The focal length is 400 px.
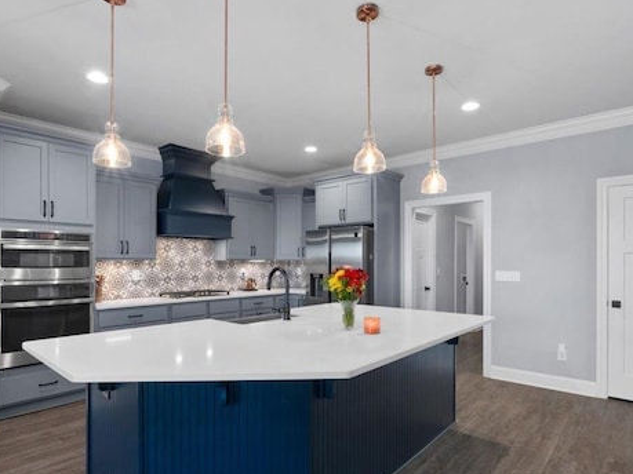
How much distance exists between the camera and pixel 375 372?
2289 millimetres

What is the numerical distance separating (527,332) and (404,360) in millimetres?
2296

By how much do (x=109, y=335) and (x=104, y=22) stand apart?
70.4 inches

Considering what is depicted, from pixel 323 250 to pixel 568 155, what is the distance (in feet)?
9.41

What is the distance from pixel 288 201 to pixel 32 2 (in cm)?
409

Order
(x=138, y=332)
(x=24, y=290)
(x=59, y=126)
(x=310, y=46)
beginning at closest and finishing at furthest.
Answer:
(x=138, y=332), (x=310, y=46), (x=24, y=290), (x=59, y=126)

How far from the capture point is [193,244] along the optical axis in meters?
5.32

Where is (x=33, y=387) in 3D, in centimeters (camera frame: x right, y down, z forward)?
(-243, 130, 337)

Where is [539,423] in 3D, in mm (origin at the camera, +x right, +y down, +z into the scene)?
(1798, 1508, 3167)

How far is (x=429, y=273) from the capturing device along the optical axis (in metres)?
6.14

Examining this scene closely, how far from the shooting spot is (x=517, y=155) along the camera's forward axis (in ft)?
14.2

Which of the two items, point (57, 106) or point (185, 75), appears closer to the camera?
point (185, 75)

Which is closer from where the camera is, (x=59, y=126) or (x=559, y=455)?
(x=559, y=455)

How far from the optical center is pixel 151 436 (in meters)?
1.75

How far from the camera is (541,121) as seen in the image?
13.1 feet

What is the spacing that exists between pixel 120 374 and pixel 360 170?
1725mm

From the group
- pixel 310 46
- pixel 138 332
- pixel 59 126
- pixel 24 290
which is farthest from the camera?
pixel 59 126

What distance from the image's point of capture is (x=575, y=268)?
3.91 meters

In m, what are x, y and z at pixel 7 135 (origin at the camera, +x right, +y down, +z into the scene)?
(-2.57, -0.83, 3.36)

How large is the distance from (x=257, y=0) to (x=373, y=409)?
2.33 m

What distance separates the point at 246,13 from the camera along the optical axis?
2277 mm

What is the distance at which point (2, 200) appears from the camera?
3296 millimetres

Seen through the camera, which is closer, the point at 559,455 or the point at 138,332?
the point at 138,332
